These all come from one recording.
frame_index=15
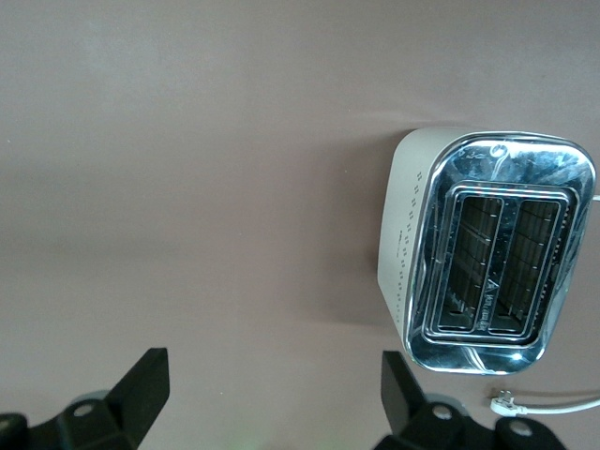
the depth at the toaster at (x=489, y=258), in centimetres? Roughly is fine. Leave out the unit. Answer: 34
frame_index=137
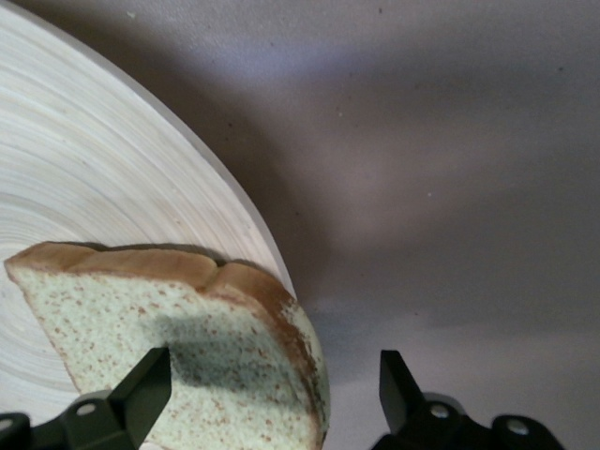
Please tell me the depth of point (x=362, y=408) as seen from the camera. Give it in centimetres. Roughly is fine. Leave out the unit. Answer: 21
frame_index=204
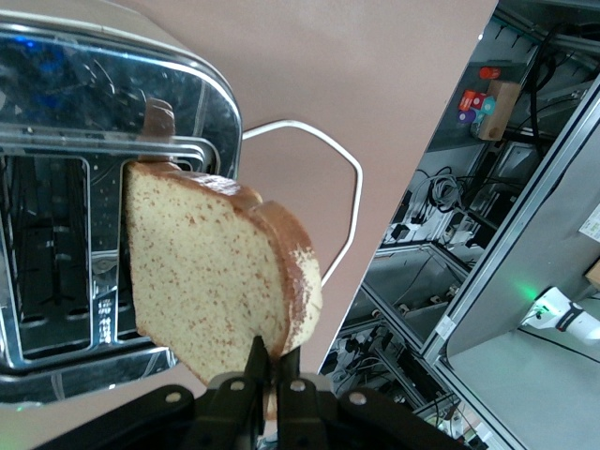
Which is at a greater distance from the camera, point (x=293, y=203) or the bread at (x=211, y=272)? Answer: point (x=293, y=203)
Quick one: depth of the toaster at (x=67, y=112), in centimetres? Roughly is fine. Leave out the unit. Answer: 16
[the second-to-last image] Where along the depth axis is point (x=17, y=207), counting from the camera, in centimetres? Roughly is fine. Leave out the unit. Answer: 17
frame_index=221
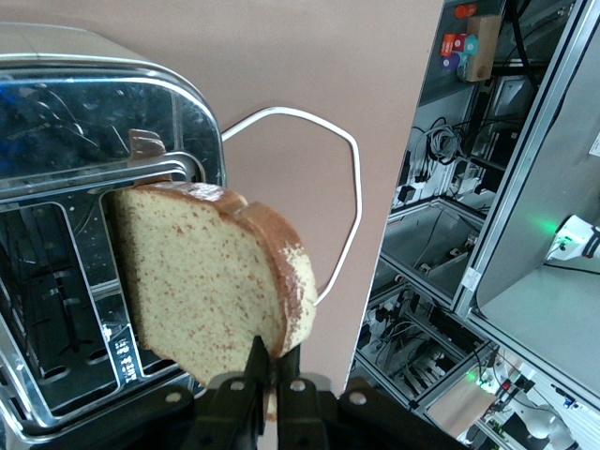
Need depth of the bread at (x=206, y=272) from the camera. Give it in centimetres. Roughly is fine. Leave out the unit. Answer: 16
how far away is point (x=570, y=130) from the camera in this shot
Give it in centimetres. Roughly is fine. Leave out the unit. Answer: 106
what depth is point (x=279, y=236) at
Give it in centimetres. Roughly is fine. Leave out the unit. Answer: 13
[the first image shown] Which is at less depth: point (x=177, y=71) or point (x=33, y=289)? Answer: point (x=177, y=71)
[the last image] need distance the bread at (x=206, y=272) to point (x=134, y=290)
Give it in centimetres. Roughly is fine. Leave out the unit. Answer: 7
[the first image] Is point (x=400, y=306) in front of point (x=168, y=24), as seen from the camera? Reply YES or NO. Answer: YES
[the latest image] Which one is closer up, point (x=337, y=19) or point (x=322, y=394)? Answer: point (x=322, y=394)
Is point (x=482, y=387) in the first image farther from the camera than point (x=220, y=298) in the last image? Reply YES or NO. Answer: YES
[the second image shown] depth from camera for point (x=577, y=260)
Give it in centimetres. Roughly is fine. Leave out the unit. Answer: 16
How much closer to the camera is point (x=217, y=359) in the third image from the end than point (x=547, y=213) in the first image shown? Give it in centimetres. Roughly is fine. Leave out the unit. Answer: 20
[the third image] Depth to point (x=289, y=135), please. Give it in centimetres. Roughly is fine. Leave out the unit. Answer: 45
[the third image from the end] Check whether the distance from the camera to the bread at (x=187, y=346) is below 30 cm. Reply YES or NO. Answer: YES
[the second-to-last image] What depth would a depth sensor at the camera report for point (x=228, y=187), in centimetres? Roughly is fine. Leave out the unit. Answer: 15
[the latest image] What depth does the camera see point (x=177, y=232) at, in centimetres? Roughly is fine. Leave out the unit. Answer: 16
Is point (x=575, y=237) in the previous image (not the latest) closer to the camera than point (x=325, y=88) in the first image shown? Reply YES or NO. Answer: NO
